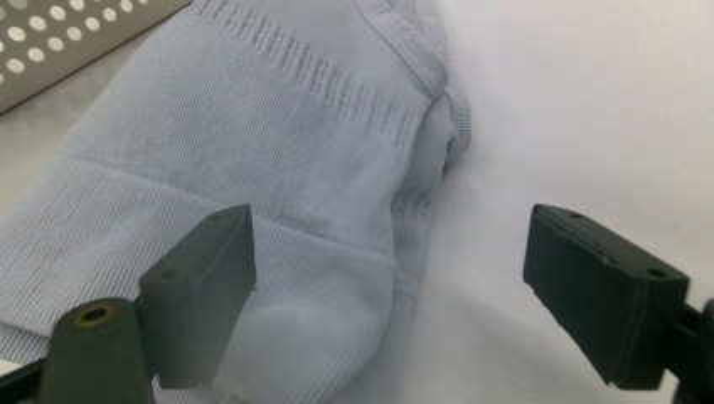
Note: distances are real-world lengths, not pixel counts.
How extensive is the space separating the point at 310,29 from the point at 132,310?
128 mm

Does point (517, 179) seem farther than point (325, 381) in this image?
Yes

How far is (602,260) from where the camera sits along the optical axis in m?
0.07

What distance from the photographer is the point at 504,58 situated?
210 millimetres

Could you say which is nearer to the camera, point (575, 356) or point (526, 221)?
point (575, 356)

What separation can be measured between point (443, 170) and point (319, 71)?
0.07 m

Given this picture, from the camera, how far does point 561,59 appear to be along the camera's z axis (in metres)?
0.20

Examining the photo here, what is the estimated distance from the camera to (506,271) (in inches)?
5.42

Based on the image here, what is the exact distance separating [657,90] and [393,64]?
0.440ft

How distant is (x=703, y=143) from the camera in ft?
0.51

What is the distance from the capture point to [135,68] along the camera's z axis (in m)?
0.14

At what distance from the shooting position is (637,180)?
0.494ft

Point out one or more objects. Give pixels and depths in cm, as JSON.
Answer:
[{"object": "ribbed hem", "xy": [302, 273], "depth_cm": 10.4}]

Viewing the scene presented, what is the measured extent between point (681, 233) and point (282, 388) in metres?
0.15

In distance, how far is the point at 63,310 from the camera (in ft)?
0.32

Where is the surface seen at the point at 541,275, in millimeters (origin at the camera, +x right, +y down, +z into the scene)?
(46, 18, 91)

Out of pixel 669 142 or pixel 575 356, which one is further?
pixel 669 142

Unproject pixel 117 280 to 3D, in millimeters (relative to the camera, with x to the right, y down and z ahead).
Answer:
(-64, 21, 97)
